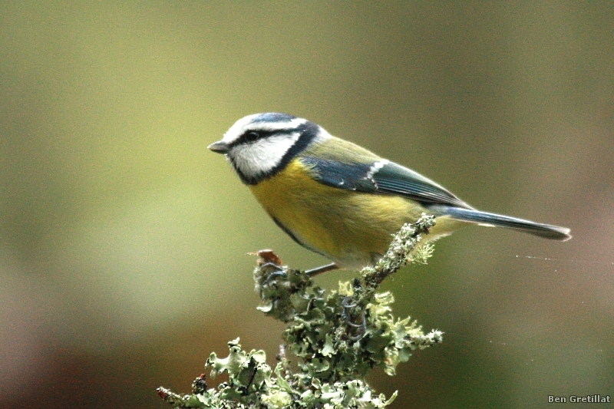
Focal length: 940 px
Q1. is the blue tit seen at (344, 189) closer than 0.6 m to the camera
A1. yes

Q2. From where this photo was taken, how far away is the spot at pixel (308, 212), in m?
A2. 0.285

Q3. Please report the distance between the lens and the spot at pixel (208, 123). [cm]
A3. 37.7

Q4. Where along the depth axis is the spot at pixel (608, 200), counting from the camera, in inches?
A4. 12.7

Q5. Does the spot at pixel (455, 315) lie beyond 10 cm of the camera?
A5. yes

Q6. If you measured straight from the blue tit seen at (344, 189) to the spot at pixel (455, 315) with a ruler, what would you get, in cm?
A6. 6.8

